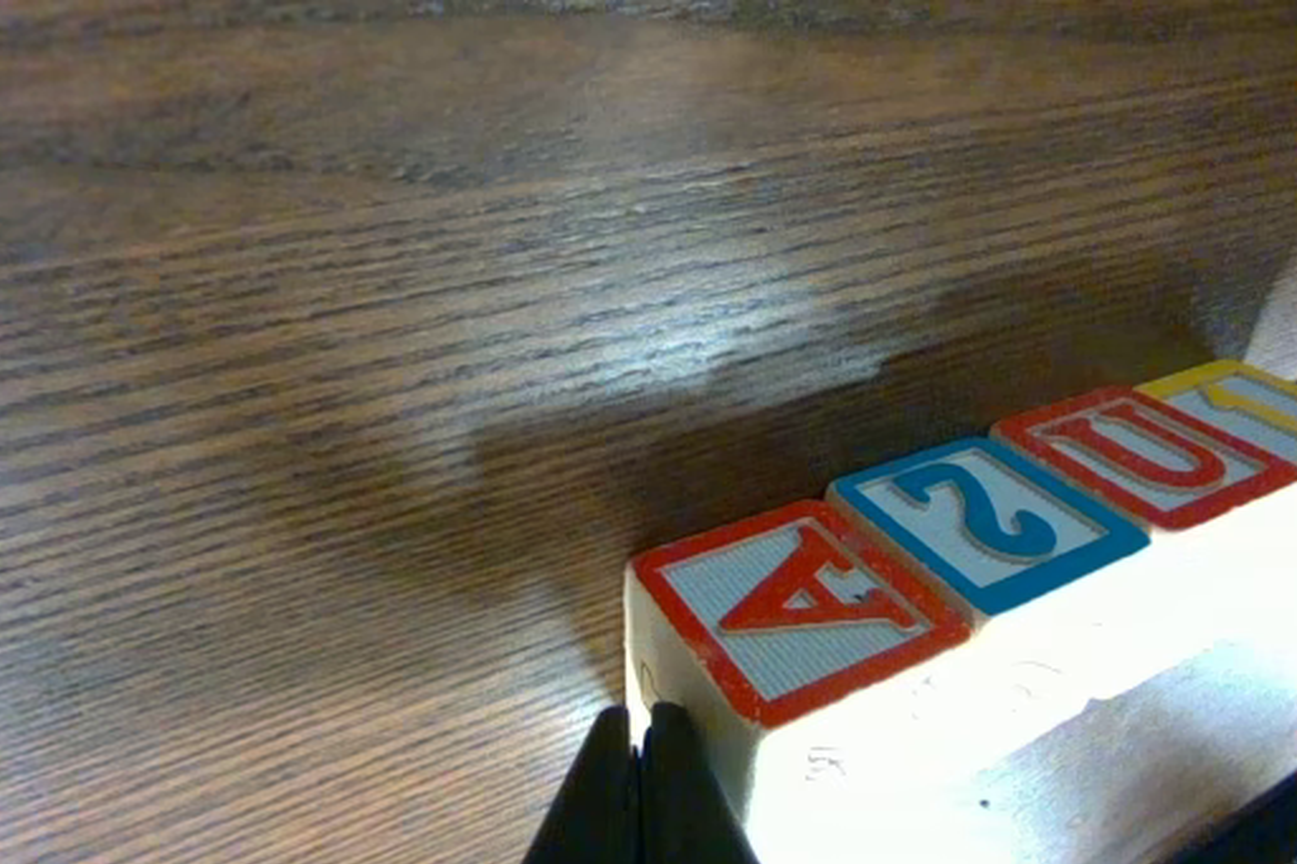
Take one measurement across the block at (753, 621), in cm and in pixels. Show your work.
Physical size ≈ 3.2 cm
Endpoints: (673, 543), (876, 741)
Apparent size = √((876 - 673)² + (741 - 543)²) = 284 px
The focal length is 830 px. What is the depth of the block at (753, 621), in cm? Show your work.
Distance from the camera = focal length · physical size / apparent size = 830 · 3.2 / 284 = 9.4 cm
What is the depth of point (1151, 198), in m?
0.115
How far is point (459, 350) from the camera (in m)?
0.079
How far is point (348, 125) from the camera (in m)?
0.065
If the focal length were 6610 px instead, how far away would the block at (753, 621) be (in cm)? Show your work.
Distance from the camera = focal length · physical size / apparent size = 6610 · 3.2 / 284 = 74.5 cm
